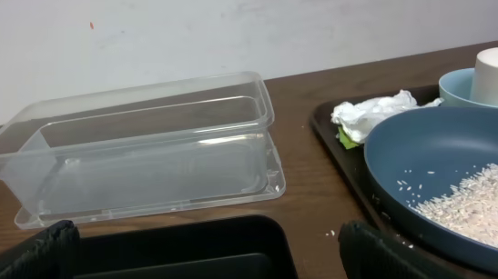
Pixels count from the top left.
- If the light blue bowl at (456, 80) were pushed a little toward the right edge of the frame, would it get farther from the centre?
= yes
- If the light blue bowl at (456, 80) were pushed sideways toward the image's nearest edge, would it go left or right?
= right
